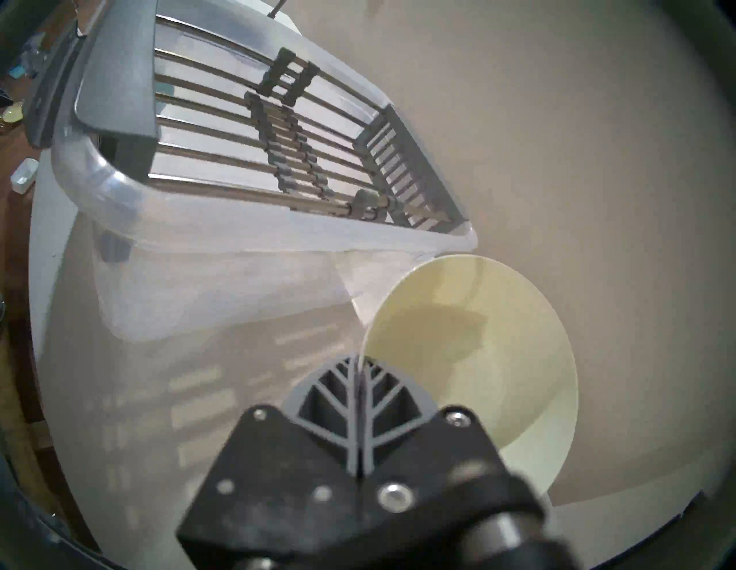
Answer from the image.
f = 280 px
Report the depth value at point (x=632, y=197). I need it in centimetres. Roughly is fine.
Somewhere near 65 centimetres.

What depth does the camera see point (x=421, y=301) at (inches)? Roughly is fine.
Around 7 inches.

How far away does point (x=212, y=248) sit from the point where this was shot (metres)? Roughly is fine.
The depth is 0.11 metres.

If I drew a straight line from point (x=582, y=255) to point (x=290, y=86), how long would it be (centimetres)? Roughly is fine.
88 centimetres

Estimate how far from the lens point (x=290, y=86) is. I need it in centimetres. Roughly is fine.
Maybe 30 centimetres.

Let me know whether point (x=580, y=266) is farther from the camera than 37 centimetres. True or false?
true

